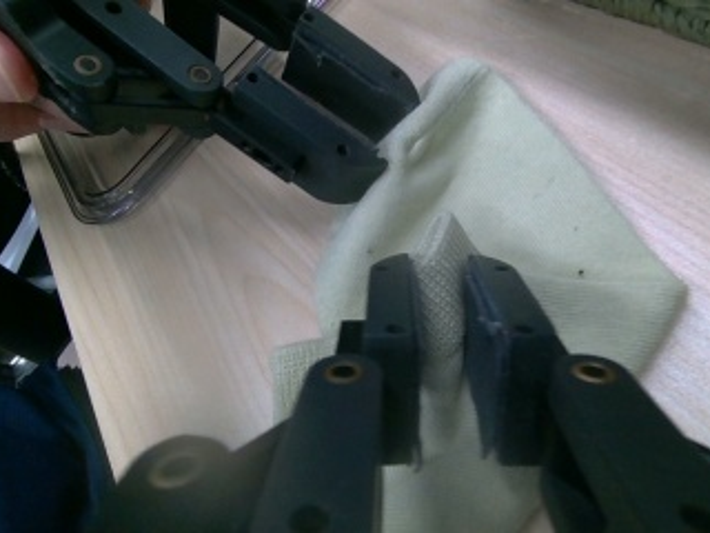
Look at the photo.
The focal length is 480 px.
Looking through the camera, the surface at [227, 29] is about 22 cm away.
The surface at [444, 292] has a depth from the camera of 9 cm.
Comparing how far the surface at [285, 207] and the surface at [393, 396] are from the camera, the farther is the surface at [285, 207].
The surface at [245, 136] appears at a camera distance of 12 cm.
Measured from the camera, the closer of the surface at [518, 143] and the surface at [49, 480] is the surface at [518, 143].
A string stretched from the surface at [393, 396] to the surface at [444, 292] would measure 3 cm.
